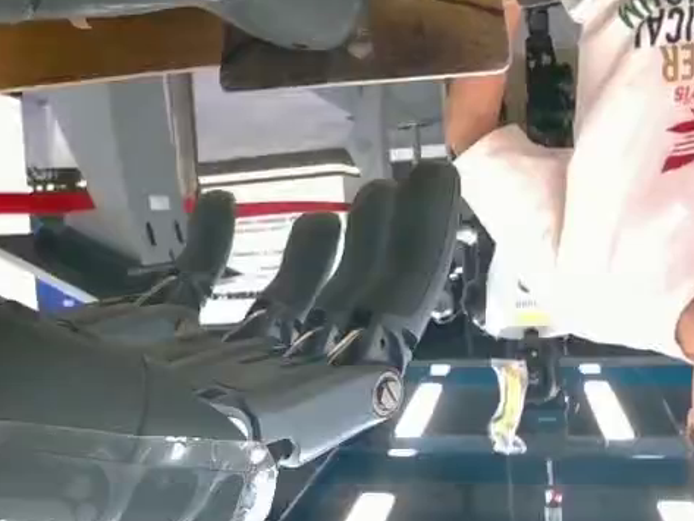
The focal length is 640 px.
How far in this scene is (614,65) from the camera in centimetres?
67.6

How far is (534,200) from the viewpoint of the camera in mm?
723

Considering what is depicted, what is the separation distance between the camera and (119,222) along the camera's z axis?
1.23 metres

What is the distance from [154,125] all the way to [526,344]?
4.552ft

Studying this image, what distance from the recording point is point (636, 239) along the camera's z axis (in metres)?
0.67

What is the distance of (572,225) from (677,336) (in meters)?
0.16

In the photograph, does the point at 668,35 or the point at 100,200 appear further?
the point at 100,200

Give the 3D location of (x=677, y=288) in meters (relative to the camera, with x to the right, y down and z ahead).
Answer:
(0.345, 0.029, 0.659)

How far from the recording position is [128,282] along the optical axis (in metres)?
1.18

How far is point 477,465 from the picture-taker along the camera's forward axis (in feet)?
14.09

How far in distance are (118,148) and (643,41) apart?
3.105 ft

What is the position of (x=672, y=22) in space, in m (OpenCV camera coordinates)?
(0.338, -0.247, 0.640)

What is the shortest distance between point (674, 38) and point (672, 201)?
16.9 centimetres

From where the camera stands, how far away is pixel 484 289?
6.871ft

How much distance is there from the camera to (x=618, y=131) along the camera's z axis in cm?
67.2

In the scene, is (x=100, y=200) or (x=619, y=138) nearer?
(x=619, y=138)

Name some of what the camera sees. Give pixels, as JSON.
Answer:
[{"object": "brown cardboard wall", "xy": [389, 19]}]
